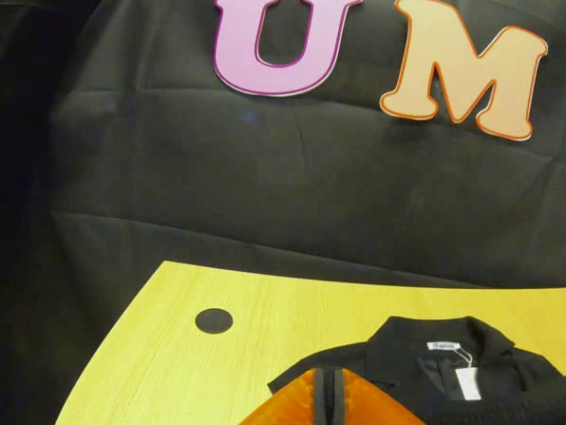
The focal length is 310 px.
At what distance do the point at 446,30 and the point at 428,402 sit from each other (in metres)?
0.654

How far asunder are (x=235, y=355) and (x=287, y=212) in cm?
34.1

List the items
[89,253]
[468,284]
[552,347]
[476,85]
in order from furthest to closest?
[89,253]
[468,284]
[476,85]
[552,347]

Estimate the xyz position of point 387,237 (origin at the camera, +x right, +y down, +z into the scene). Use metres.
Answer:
(0.210, 0.056, 0.576)

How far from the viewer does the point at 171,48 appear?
52.9cm

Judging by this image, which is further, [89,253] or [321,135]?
[89,253]

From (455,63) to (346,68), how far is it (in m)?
0.203

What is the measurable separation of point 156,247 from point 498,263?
80.3 centimetres

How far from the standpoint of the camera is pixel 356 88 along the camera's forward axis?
0.482 meters

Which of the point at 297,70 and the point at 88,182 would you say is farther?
the point at 88,182

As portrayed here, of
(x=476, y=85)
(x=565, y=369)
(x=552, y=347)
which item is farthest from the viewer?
(x=476, y=85)

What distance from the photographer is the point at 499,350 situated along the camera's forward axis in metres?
0.264

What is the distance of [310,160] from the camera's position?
54.5 centimetres

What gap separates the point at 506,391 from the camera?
21.7cm

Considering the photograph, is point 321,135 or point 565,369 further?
point 321,135

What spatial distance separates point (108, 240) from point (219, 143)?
16.22 inches

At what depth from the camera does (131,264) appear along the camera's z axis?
70.0cm

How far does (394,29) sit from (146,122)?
1.757 feet

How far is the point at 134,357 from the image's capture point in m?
0.291

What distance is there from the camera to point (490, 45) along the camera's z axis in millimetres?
376

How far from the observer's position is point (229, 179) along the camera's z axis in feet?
1.933

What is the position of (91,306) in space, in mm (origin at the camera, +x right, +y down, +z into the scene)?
(-624, 316, 770)

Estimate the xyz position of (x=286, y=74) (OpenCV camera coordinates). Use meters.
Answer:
(-0.004, -0.289, 0.505)
